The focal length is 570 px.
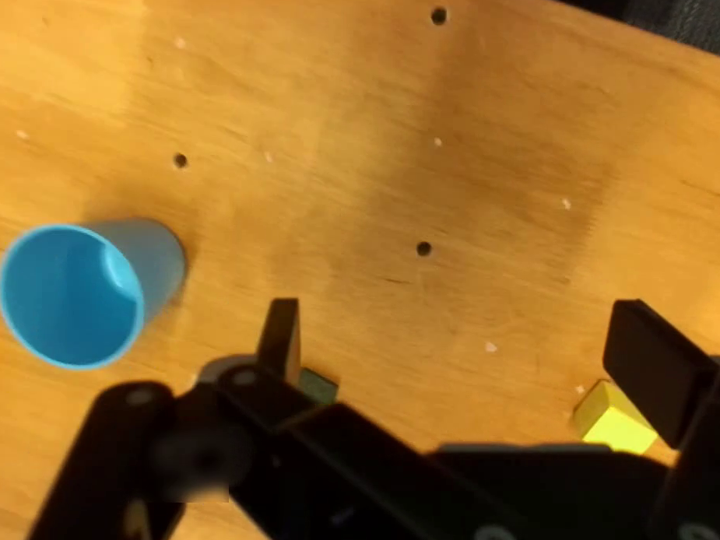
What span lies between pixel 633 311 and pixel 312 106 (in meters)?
0.238

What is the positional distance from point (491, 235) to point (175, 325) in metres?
0.213

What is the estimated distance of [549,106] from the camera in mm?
324

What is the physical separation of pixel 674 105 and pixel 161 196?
0.305 m

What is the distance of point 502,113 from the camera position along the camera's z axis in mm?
327

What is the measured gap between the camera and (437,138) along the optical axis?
1.098 ft

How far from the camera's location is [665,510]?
76 millimetres

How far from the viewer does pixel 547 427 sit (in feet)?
1.203

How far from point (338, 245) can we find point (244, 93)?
0.107 meters

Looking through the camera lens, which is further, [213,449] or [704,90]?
[704,90]

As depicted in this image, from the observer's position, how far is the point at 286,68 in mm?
336

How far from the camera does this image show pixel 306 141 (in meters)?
0.343

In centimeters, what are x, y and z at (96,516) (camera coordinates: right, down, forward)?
(-3.6, 3.4, 7.8)

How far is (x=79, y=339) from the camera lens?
1.023ft

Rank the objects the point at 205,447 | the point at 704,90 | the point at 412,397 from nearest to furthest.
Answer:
the point at 205,447
the point at 704,90
the point at 412,397

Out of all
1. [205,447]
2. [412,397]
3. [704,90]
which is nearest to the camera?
[205,447]

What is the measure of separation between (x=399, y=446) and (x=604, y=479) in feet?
0.112

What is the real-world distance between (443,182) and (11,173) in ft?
0.912

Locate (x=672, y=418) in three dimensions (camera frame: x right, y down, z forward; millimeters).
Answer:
(72, 34, 132)

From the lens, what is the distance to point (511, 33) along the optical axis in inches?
12.55

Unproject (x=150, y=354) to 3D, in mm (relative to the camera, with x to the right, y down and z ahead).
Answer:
(-143, 58, 387)

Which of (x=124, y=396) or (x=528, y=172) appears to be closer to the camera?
(x=124, y=396)

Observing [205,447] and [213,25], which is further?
[213,25]
